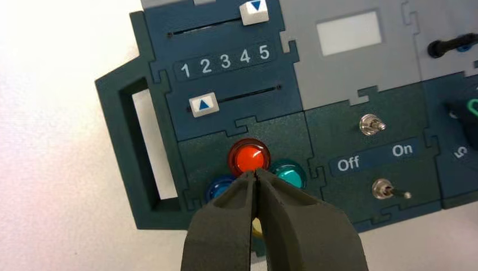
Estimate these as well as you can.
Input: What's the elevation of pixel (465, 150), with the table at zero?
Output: 8.5 cm
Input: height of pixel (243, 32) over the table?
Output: 8.4 cm
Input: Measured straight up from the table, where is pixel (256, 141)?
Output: 8.7 cm
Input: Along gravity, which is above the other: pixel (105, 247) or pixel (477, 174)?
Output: pixel (477, 174)
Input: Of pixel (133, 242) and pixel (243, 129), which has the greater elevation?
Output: pixel (243, 129)
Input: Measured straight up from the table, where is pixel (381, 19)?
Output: 8.3 cm
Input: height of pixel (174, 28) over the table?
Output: 8.5 cm
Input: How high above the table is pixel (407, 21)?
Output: 8.3 cm
